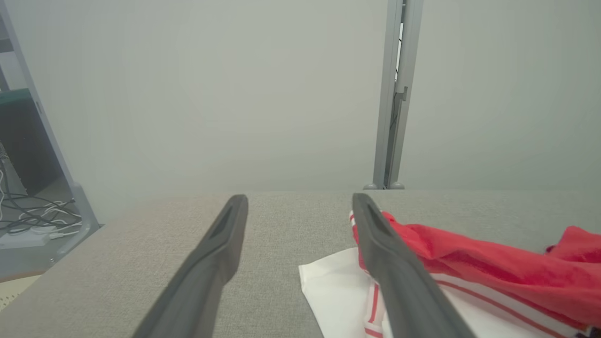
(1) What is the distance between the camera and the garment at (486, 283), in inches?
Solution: 8.3 in.
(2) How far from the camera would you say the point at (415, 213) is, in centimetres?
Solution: 37.1 cm.
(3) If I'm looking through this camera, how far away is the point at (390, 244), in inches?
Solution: 3.1 in.
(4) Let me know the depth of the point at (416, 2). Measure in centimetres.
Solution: 58.5 cm.
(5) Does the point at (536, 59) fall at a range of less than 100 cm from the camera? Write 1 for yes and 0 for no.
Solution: 1
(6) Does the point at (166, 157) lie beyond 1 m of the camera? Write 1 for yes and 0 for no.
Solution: 0
